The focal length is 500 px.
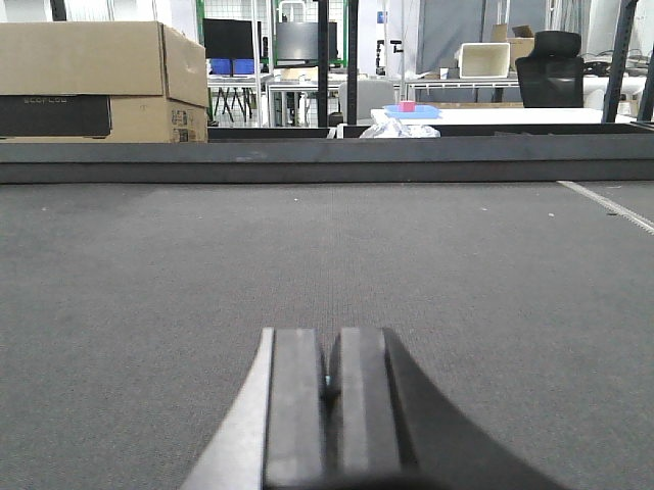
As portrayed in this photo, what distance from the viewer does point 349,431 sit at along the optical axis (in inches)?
3.22

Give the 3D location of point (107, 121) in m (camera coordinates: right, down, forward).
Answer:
(-0.404, -0.197, 0.937)

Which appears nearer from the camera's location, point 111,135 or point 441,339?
point 441,339

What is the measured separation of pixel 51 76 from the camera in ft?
3.002

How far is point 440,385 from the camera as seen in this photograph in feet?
1.204

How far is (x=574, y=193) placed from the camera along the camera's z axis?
833mm

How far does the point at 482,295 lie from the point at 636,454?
0.697 feet

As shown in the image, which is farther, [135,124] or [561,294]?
[135,124]

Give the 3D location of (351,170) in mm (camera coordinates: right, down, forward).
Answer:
(43, -106, 926)

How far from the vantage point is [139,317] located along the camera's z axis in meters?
0.469

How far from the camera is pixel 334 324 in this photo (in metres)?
0.451

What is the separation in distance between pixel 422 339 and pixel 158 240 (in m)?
0.389

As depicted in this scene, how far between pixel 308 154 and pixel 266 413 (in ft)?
2.772

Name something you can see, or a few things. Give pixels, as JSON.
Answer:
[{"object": "blue tray", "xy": [427, 111]}]

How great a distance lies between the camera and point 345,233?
679 millimetres

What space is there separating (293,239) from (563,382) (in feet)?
1.225

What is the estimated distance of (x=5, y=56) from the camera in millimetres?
910

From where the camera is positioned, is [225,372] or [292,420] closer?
[292,420]
